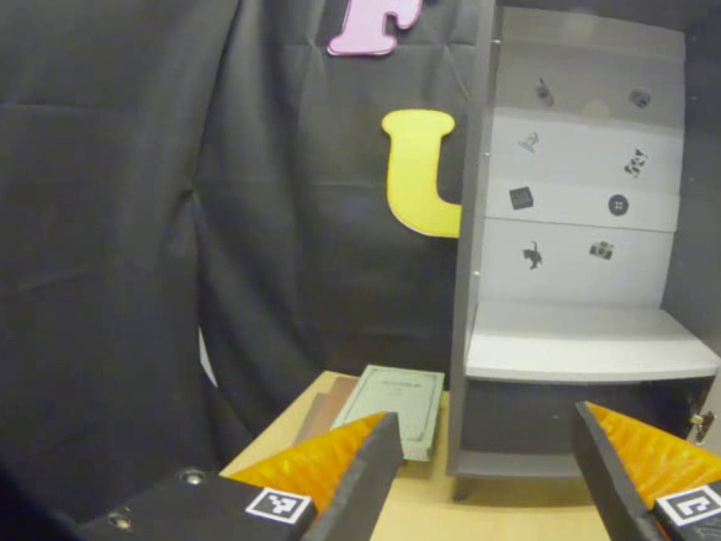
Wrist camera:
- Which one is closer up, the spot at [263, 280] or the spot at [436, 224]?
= spot at [436, 224]
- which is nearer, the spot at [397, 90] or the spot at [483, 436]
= spot at [483, 436]
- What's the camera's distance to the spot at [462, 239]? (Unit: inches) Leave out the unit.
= 14.9
